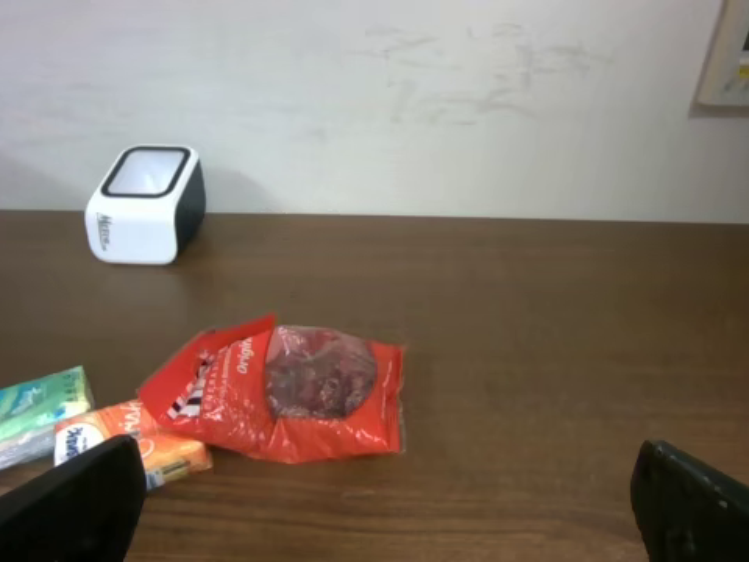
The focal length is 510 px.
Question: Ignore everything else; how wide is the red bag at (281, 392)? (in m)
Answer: 0.085 meters

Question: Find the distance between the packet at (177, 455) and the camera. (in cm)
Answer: 27.9 centimeters

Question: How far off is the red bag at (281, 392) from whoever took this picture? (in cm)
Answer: 30.8 centimeters

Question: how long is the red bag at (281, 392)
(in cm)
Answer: 14.1 centimeters

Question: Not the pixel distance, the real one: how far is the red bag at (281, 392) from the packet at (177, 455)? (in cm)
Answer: 6.6 centimeters

